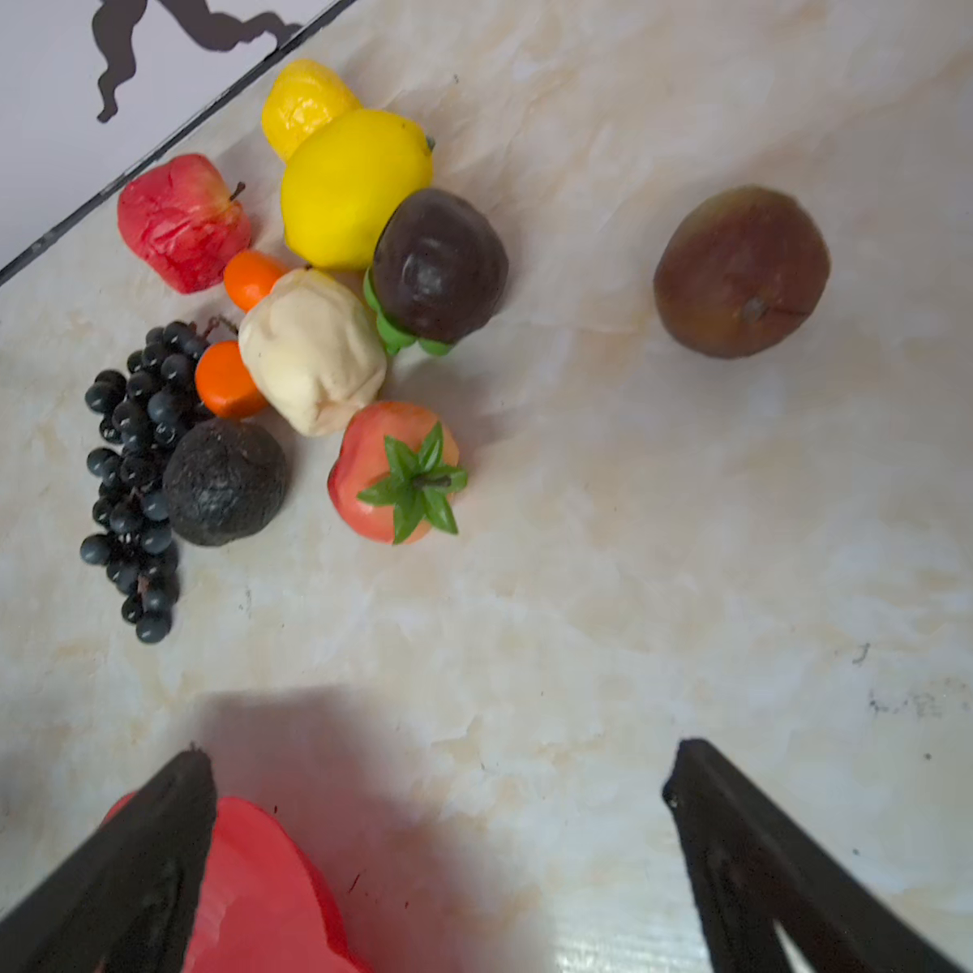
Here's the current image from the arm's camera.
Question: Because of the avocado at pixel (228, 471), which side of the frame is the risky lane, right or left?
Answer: Left

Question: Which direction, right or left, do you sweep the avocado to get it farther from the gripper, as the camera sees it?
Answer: Left

